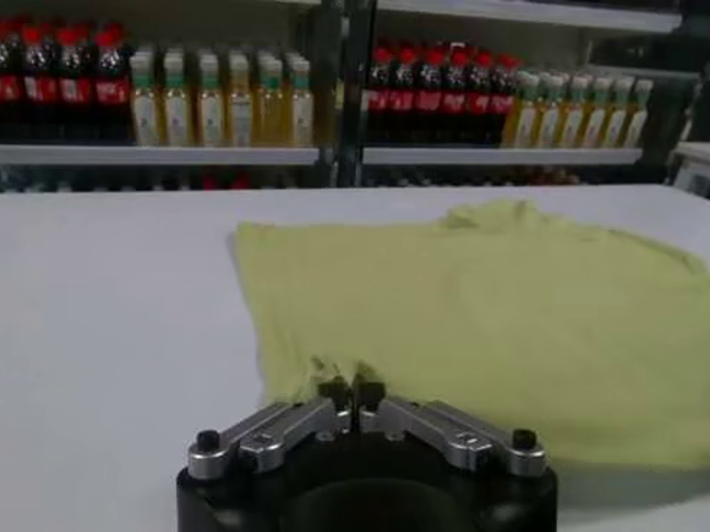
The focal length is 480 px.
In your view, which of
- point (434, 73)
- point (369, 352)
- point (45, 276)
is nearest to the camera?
point (369, 352)

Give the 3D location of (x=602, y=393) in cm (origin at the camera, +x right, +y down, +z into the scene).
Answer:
(17.4, 9.1, 34.7)

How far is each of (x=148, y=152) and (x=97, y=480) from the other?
0.955m

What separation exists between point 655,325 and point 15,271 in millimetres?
598

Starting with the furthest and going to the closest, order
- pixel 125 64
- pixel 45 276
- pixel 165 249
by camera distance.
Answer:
pixel 125 64 → pixel 165 249 → pixel 45 276

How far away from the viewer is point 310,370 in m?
0.342

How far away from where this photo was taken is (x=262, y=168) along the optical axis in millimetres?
1327

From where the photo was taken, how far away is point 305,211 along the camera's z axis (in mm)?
623

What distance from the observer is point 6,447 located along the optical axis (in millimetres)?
263

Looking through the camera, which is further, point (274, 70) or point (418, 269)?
point (274, 70)

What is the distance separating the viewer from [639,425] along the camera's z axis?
31.3cm

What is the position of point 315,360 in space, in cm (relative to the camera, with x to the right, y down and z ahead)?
(-3.0, 7.1, 35.4)

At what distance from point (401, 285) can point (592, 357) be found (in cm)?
17.3

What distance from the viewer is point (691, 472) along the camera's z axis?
0.312 meters

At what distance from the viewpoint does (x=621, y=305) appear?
0.477 metres

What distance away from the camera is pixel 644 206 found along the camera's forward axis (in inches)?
31.09

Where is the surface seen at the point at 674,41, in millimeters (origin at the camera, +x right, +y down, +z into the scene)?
(877, -618, 1378)

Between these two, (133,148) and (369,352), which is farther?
(133,148)

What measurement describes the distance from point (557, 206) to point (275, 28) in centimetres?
97.2

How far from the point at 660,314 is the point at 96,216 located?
614 millimetres

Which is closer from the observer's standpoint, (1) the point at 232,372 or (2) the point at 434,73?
(1) the point at 232,372

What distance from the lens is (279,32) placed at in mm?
1332

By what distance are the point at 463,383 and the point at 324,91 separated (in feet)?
3.047
